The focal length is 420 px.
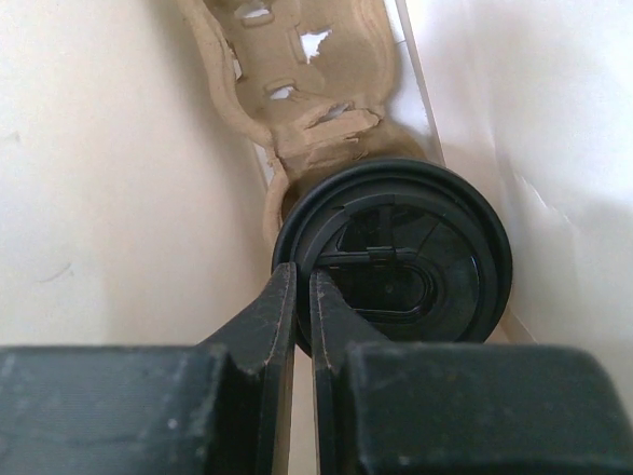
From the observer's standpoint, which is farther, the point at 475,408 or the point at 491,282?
the point at 491,282

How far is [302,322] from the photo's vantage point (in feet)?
0.482

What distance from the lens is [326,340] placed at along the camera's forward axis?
0.084 metres

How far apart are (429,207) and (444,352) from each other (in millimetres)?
115

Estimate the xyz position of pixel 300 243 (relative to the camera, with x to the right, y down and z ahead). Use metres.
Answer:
(-0.006, 0.002, 0.150)

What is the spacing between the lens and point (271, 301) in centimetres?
10.8

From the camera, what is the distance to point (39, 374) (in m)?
0.032

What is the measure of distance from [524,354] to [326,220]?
0.113 metres

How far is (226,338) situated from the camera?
0.275 feet

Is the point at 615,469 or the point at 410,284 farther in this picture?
the point at 410,284

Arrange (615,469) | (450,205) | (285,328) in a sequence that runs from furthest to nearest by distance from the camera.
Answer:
(450,205)
(285,328)
(615,469)

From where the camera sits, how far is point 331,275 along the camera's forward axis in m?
0.151

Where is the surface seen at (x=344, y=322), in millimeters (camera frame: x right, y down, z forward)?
(6, 19, 94)

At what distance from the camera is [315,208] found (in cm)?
15.0

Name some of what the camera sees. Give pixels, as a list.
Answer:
- moulded pulp carrier (288, 45)

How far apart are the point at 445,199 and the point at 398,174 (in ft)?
0.060

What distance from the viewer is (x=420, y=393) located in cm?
3.2

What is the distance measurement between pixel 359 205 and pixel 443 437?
0.385ft
